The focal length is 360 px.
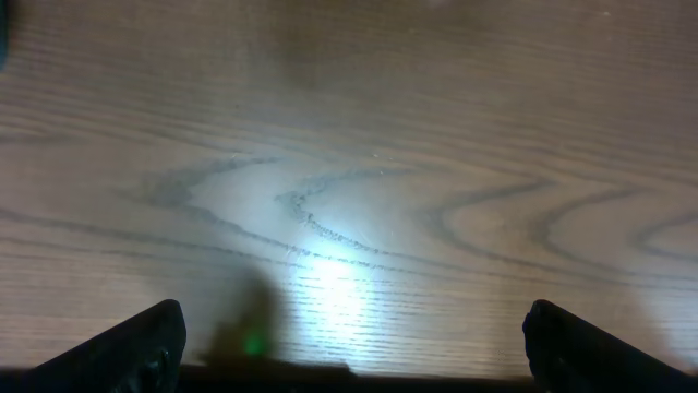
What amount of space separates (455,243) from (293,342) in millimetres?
161

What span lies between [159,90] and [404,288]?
0.24m

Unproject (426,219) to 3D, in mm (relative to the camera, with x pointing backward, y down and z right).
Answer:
(-285, 18, 61)

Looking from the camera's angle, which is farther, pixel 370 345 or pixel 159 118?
pixel 370 345

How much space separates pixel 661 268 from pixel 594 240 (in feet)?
0.26

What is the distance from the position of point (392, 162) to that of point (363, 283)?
10.4cm

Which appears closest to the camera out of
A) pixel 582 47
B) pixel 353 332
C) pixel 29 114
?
pixel 29 114

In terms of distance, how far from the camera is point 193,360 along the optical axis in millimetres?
301

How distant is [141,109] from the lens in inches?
9.50

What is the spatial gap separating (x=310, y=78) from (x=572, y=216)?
243 mm

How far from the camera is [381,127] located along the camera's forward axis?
26.1 centimetres

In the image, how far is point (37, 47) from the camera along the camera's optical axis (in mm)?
225

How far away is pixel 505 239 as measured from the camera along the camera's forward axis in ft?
0.98

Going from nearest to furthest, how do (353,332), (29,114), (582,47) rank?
(29,114) → (582,47) → (353,332)

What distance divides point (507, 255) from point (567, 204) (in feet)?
0.21

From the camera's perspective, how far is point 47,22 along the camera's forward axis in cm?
22.2

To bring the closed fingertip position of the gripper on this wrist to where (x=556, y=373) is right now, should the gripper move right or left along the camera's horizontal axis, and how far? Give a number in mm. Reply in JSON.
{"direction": "right", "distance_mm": 46}

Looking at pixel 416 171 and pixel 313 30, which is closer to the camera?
pixel 313 30

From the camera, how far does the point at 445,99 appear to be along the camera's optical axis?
0.853 ft

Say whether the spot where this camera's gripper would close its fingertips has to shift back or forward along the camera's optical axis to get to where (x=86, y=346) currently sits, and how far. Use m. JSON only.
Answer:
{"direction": "back", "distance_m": 0.025}

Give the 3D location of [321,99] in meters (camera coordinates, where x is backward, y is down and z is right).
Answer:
(-0.251, -0.069, -0.021)

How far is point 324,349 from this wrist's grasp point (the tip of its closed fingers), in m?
0.24

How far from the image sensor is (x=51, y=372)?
0.06 m

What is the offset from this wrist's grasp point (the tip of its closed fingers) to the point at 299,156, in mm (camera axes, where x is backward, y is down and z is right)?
(-166, -64, -37)

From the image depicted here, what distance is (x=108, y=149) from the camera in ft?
0.81

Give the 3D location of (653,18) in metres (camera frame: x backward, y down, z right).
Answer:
(-0.258, -0.132, 0.222)

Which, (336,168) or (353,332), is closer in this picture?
(336,168)
